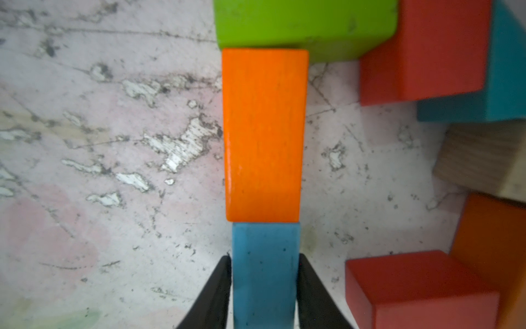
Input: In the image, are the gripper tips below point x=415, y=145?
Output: Yes
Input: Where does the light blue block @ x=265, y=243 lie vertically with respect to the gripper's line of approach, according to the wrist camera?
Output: Up by 2.6 centimetres
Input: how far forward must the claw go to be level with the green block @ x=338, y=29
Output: Around 1.0 centimetres
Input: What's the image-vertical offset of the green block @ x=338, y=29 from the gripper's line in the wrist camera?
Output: Up by 9.7 centimetres
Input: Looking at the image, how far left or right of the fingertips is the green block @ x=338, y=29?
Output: Right by 2.5 centimetres
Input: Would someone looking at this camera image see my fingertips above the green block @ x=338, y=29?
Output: No
